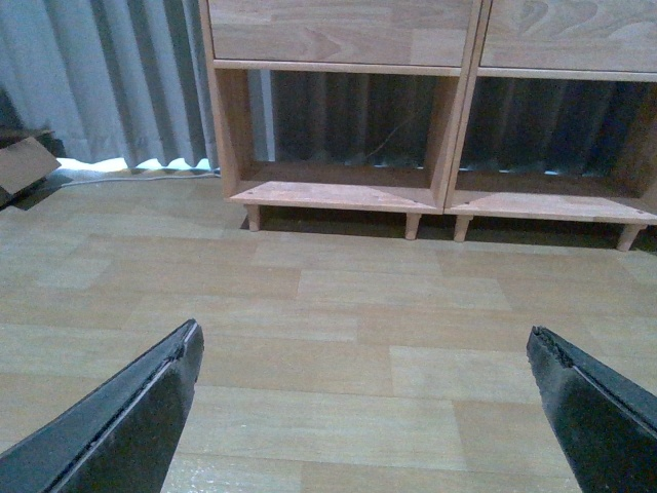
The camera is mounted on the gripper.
How far away does the shelf at (440, 122) sit from the point where this was shot?
Answer:
Around 1061mm
How far away does the spot at (609, 198) sit from the point where this was shot?
Answer:
Around 1167mm
How far away does the spot at (312, 153) sit from the point where this was shot?
Answer:
Around 1305mm
How far away does the spot at (136, 120) sit from the point where this was shot?
Answer:
Around 1345mm
How far away does the spot at (122, 48) sit from the point where this was shot?
Answer:
Around 1221mm
